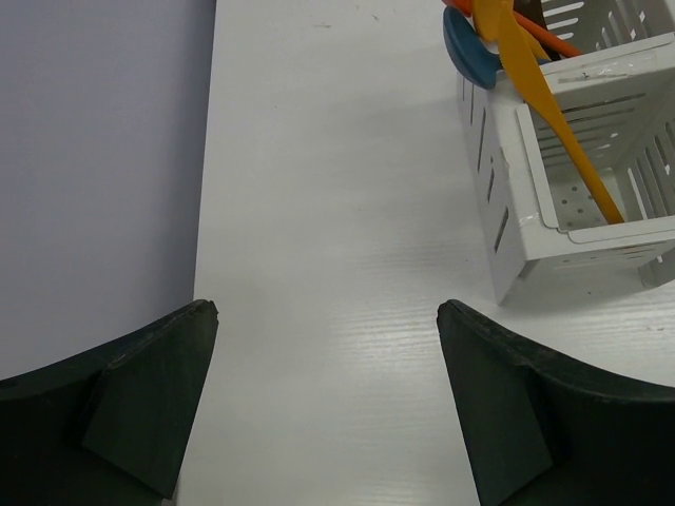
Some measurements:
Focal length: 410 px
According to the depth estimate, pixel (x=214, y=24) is 48.6 cm from the camera.
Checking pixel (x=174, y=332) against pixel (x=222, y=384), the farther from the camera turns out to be pixel (x=222, y=384).
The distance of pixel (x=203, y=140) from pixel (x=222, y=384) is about 25.9 cm.
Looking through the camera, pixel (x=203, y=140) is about 44.5 cm away.
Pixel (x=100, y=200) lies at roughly 32.2 cm from the camera.
